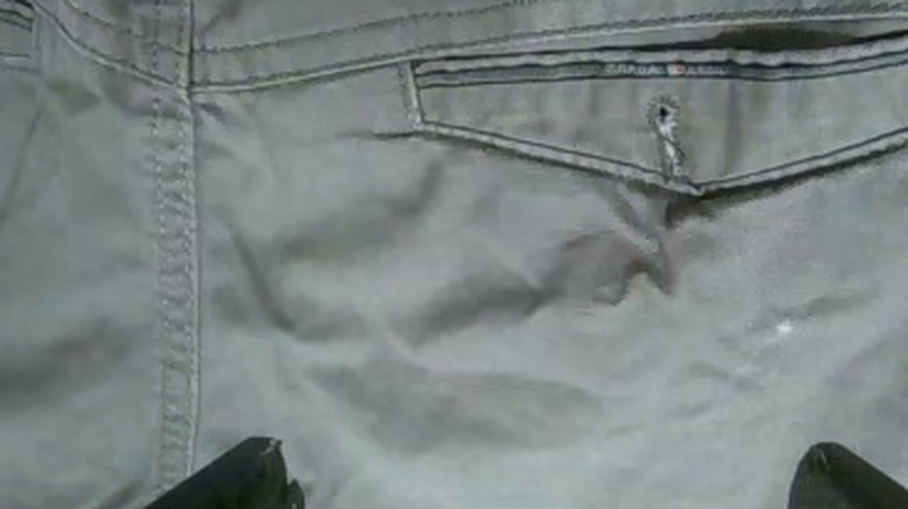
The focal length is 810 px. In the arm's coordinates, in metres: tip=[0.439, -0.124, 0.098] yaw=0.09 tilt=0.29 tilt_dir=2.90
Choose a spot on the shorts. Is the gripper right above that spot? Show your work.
Shorts: pixel (619, 240)
Spot straight below the gripper: (662, 194)
Offset right in the picture ≈ -0.010 m
Offset up in the picture ≈ -0.014 m
Picture right, in the arm's axes = (cos(yaw), sin(yaw)) = (cos(0.09), sin(0.09)) = (0.996, 0.090)
Picture up, in the arm's axes = (-sin(yaw), cos(yaw)) = (-0.090, 0.996)
Move = offset right × picture right + offset up × picture up = -0.010 × (0.996, 0.090) + (-0.014) × (-0.090, 0.996) = (-0.009, -0.015) m
Target = tip + move = (0.439, -0.124) + (-0.009, -0.015) = (0.430, -0.139) m
Distance to move = √((-0.009)² + (-0.015)²) = 0.017 m
Lined up (within 0.02 m)? 0.017 < 0.02, so yes
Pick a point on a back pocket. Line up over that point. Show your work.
Back pocket: pixel (748, 80)
Spot straight below the gripper: (662, 194)
Offset right in the picture ≈ 0.017 m
Offset up in the picture ≈ 0.029 m
Picture right, in the arm's axes = (cos(yaw), sin(yaw)) = (cos(0.09), sin(0.09)) = (0.996, 0.090)
Picture up, in the arm's axes = (-sin(yaw), cos(yaw)) = (-0.090, 0.996)
Move = offset right × picture right + offset up × picture up = 0.017 × (0.996, 0.090) + 0.029 × (-0.090, 0.996) = (0.014, 0.030) m
Target = tip + move = (0.439, -0.124) + (0.014, 0.030) = (0.453, -0.094) m
Distance to move = √(0.014² + 0.030²) = 0.033 m
Lined up to begin with (within 0.02 m)? 0.033 ≥ 0.02, so no
